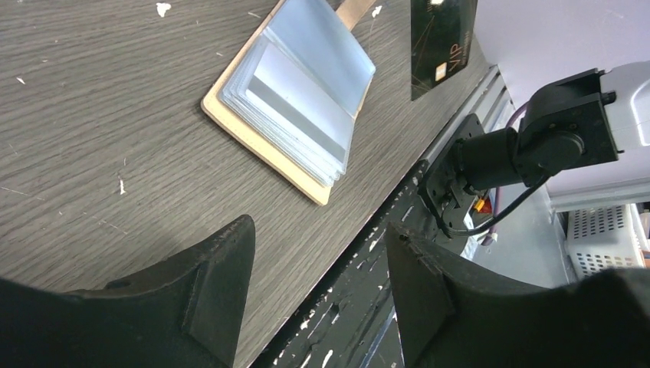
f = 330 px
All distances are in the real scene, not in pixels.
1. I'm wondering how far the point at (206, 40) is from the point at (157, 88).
Around 2 inches
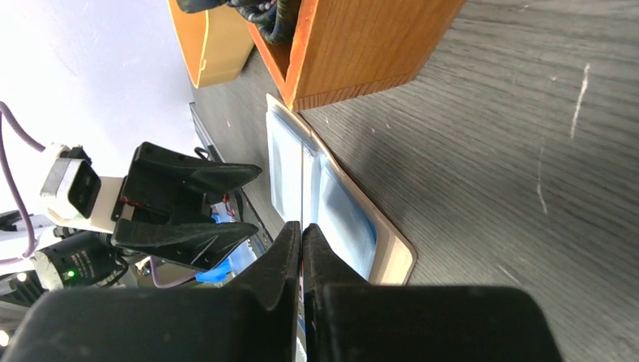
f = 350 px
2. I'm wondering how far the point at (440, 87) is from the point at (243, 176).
Around 10 inches
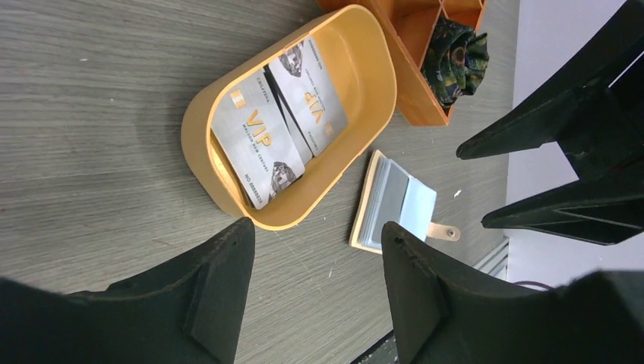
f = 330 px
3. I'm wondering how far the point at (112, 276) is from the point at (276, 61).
Around 7 inches
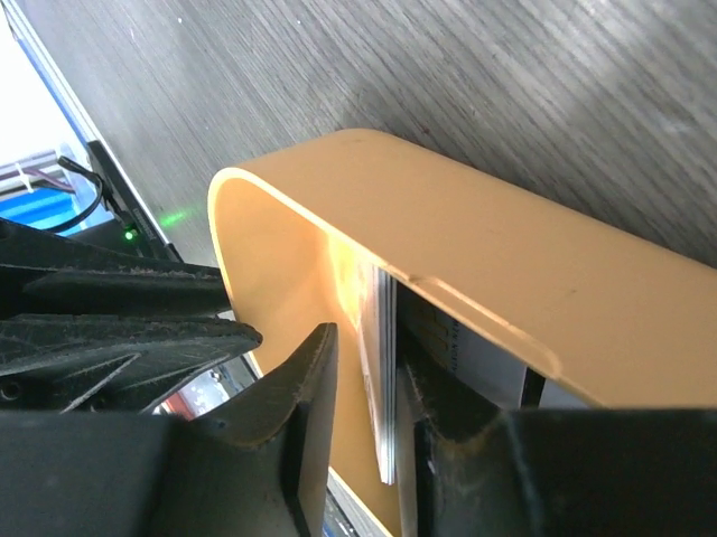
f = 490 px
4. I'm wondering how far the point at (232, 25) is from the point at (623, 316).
Around 6 inches
